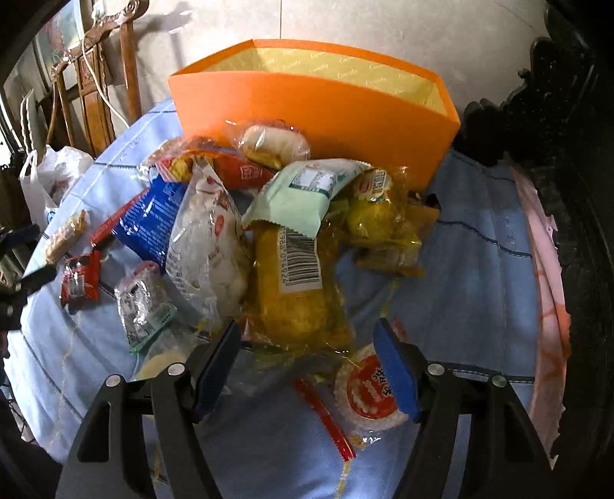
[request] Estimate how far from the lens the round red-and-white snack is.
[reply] 15.1 cm
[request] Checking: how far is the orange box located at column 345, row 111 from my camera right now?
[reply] 19.7 cm
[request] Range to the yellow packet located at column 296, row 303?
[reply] 12.8 cm
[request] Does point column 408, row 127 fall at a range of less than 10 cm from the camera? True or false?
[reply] False
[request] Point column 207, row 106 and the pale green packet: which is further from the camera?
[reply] Point column 207, row 106
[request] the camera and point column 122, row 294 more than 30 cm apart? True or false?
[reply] False
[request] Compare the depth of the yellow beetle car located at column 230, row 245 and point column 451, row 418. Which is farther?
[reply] I can't see the yellow beetle car here.
